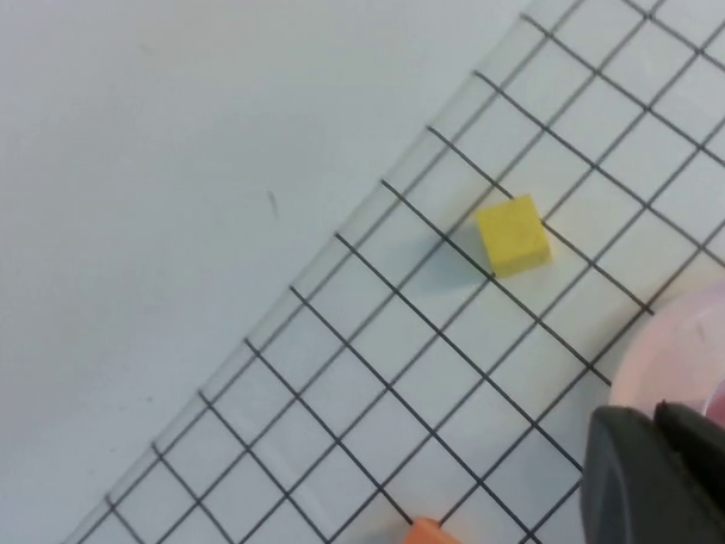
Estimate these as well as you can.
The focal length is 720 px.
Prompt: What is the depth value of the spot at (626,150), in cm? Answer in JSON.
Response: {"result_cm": 48.4}

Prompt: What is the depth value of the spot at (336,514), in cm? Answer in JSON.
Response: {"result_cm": 48.1}

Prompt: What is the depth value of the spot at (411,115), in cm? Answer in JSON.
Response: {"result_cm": 51.9}

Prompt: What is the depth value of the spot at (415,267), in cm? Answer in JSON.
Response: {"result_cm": 50.5}

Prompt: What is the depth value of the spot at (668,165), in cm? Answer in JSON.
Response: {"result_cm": 47.4}

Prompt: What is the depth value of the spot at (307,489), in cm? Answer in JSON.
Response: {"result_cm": 49.0}

